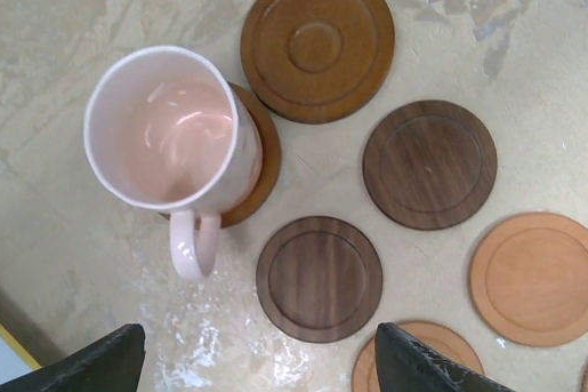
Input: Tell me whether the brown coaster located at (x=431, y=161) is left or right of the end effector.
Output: Right!
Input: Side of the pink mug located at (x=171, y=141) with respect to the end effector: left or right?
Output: Looks like left.
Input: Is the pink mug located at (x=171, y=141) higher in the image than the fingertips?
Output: Yes.
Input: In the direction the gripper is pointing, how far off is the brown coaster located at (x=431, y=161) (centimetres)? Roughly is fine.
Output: About 17 cm.
